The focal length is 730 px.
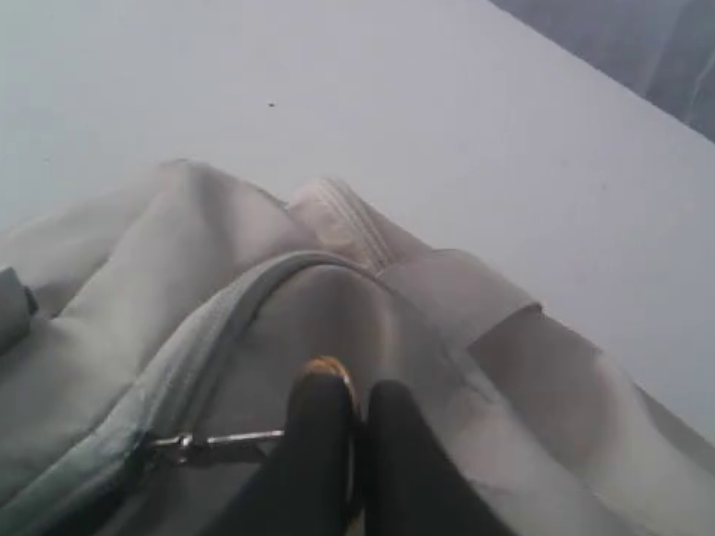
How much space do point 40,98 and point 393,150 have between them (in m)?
0.234

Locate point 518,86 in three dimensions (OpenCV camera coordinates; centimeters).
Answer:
(11.0, -12.3, 49.3)

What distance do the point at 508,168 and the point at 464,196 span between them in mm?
37

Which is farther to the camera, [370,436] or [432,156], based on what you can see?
[432,156]

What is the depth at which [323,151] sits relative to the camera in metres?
0.459

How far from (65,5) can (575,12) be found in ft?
1.254

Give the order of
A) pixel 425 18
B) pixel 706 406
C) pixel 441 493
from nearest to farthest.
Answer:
pixel 441 493, pixel 706 406, pixel 425 18

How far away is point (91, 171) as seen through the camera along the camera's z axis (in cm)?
44.9

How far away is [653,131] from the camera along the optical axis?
0.473 meters

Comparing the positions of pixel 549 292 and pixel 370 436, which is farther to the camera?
pixel 549 292

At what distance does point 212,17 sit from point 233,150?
12.8 centimetres

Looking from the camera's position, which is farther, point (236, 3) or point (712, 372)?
point (236, 3)

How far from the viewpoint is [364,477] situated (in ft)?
0.334

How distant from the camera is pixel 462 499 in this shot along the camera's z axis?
0.084m

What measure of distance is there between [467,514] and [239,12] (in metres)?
0.505

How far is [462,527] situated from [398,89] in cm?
43.8

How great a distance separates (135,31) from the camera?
515 mm

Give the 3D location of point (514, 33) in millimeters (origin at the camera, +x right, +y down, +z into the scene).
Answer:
(113, -169, 521)

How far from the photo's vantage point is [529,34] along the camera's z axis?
52.1 centimetres

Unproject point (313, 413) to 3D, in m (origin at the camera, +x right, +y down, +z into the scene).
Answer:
(-0.006, 0.020, 0.103)

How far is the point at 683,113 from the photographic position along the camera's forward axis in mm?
543

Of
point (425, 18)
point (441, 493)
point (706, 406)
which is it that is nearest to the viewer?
point (441, 493)

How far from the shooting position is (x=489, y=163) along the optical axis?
1.498ft
